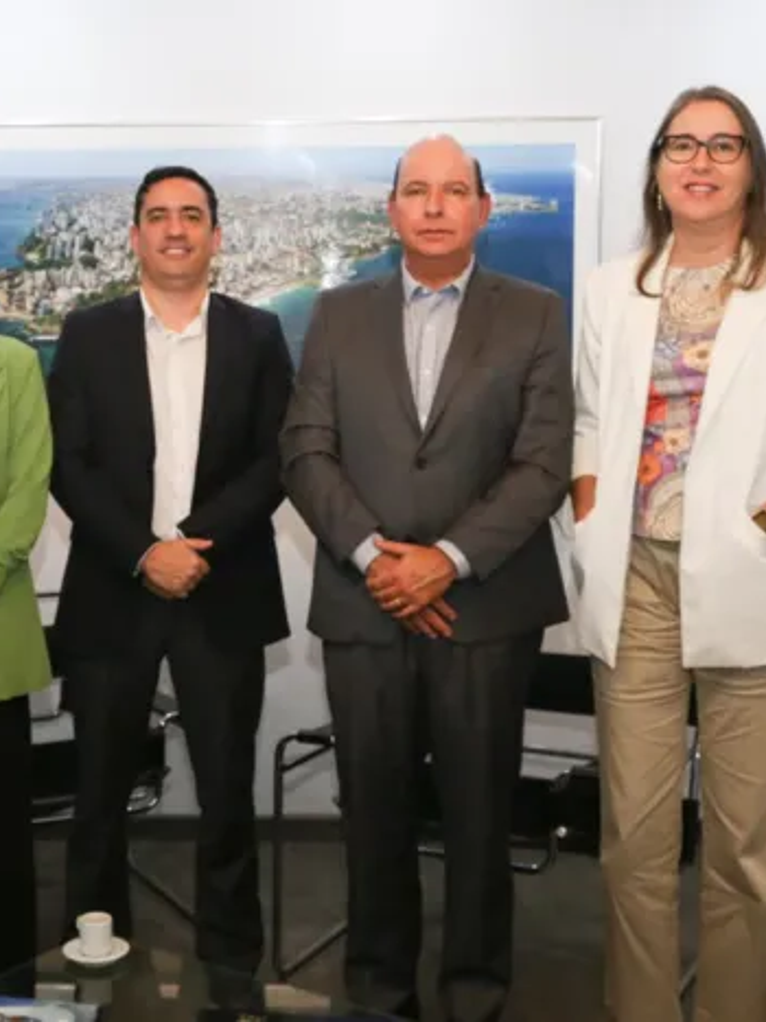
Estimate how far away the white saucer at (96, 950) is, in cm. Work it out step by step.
Endpoints: (62, 948), (131, 948)
True size ≈ 10.9 cm
Size in the image = 131 - 62 = 69 px
Focal length ≈ 1420 px
Depth = focal length × true size / size in the image = 1420 × 10.9 / 69 = 224.3 cm
